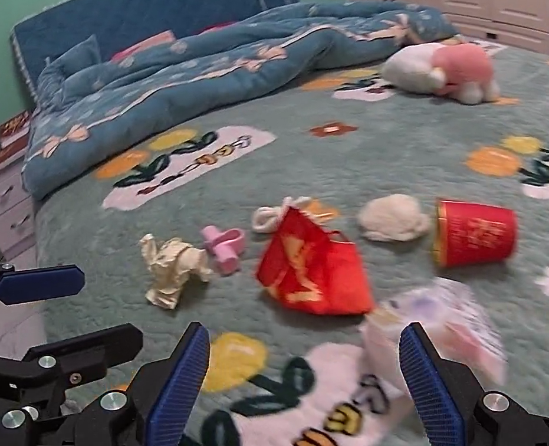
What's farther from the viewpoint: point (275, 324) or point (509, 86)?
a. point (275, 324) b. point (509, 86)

b

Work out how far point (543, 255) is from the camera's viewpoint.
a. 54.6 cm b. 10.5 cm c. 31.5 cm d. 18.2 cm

c

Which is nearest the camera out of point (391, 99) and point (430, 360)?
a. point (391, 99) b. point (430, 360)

b

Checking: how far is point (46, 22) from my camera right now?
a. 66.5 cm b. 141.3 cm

b

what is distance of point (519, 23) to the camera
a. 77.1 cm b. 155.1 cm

b

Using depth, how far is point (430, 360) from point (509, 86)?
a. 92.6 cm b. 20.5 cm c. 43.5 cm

a

